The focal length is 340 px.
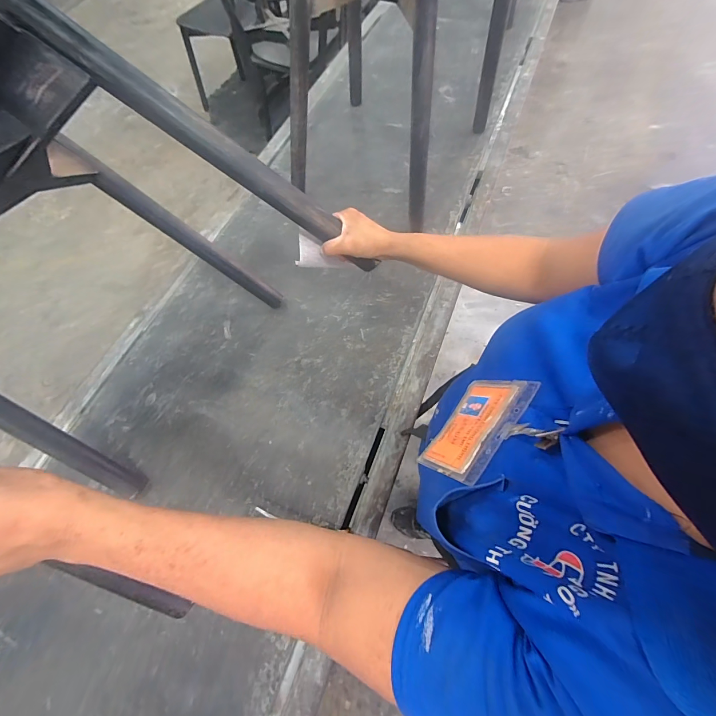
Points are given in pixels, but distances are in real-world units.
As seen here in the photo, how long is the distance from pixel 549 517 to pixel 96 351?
6.039ft

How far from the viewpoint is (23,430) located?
1.787 feet

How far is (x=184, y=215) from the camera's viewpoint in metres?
2.02

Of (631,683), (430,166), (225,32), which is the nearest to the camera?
(631,683)

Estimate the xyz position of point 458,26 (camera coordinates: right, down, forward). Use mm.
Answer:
(403, -1332, 1365)

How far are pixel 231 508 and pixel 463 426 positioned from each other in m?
0.51

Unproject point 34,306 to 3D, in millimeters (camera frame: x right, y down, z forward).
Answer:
(-1645, -263, 1730)

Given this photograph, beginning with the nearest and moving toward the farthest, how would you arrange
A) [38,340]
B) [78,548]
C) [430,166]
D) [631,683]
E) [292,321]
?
[631,683] → [78,548] → [292,321] → [430,166] → [38,340]

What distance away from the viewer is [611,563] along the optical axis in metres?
0.17

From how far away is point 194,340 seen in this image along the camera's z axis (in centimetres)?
79.7

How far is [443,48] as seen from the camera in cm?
125.7

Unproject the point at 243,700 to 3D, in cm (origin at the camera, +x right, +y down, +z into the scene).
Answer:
(-17.5, 52.3, 51.9)

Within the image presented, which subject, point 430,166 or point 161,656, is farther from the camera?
point 430,166

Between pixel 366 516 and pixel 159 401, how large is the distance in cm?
49.8

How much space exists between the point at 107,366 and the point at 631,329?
0.95 metres

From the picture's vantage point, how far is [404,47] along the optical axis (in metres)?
1.23

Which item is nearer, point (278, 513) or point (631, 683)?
point (631, 683)

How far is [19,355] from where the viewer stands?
1681 millimetres

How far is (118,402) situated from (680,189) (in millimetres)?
936

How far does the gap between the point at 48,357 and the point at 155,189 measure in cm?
112.6

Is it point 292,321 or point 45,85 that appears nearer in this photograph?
point 45,85

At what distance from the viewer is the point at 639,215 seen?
285 mm

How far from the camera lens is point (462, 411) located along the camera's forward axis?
32.9 cm
